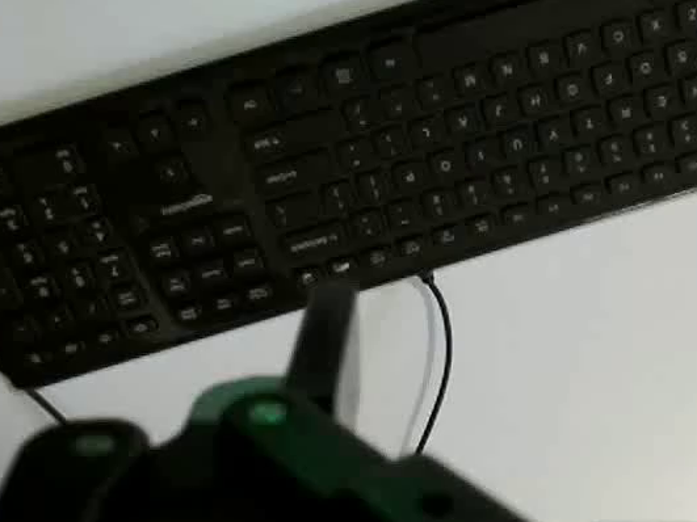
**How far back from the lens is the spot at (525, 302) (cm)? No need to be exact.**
about 54 centimeters

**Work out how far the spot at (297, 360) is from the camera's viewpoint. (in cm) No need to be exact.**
about 13 centimeters

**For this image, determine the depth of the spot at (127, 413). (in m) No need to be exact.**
about 0.56 meters

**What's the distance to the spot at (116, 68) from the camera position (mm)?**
about 479 millimeters

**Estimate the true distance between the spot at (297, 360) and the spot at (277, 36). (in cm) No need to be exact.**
about 36 centimeters

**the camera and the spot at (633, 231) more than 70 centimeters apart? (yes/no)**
no

